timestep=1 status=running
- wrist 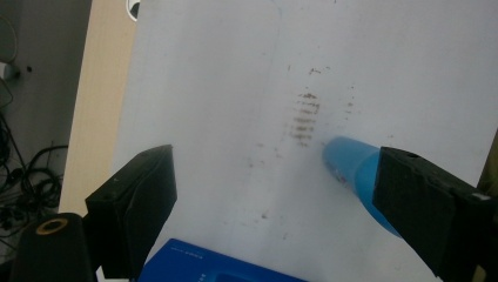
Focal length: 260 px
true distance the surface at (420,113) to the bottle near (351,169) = 7.3 inches
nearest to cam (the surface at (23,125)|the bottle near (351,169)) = the bottle near (351,169)
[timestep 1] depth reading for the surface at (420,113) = 13.1 inches
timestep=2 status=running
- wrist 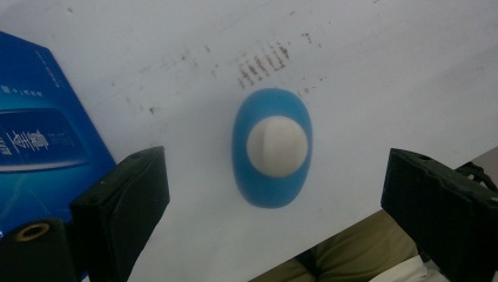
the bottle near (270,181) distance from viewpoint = 5.8 inches
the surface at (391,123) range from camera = 12.8 inches
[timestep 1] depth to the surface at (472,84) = 12.7 inches
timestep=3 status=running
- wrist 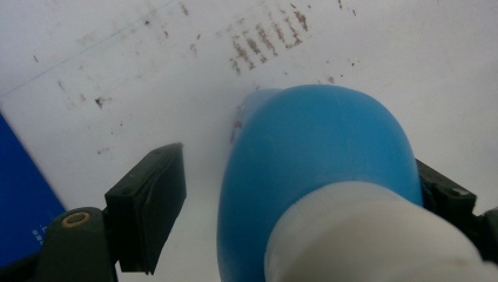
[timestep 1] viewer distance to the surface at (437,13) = 12.6 inches
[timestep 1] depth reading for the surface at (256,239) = 14.6 inches
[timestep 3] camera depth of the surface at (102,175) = 8.7 inches
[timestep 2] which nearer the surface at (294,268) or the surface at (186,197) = the surface at (186,197)
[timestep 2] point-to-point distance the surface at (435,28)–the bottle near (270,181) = 12.7 inches
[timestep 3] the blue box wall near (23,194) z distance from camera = 7.6 inches
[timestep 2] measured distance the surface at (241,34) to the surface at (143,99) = 5.7 inches
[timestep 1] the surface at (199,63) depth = 14.2 inches
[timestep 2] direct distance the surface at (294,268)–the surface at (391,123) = 13.8 inches
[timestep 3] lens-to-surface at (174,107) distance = 8.4 inches
